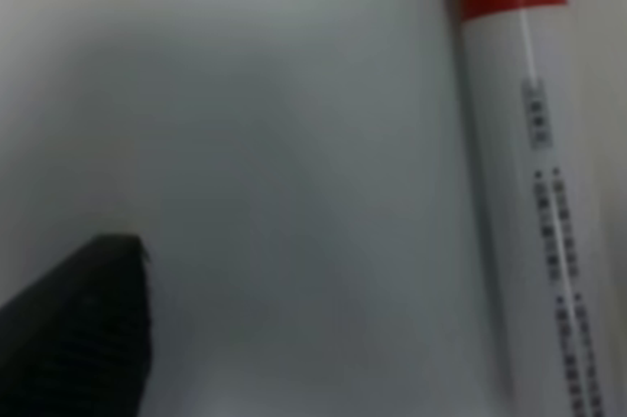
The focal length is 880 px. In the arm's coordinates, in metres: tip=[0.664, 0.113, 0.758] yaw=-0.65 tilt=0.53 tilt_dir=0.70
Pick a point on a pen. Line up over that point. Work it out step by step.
Pen: pixel (528, 107)
Spot straight below the gripper: (424, 288)
Offset right in the picture ~ 0.011 m
Offset up in the picture ~ 0.026 m
Picture right, in the arm's axes = (cos(yaw), sin(yaw)) = (cos(-0.65), sin(-0.65)) = (0.796, -0.605)
Picture up, in the arm's axes = (-sin(yaw), cos(yaw)) = (0.605, 0.796)
Move = offset right * picture right + offset up * picture up = 0.011 * (0.796, -0.605) + 0.026 * (0.605, 0.796) = (0.024, 0.014) m
Target = tip + move = (0.664, 0.113) + (0.024, 0.014) = (0.688, 0.127) m
Length of the move = sqrt(0.024**2 + 0.014**2) = 0.028 m
Lined up already (within 0.02 m)? 0.028 >= 0.02, so no
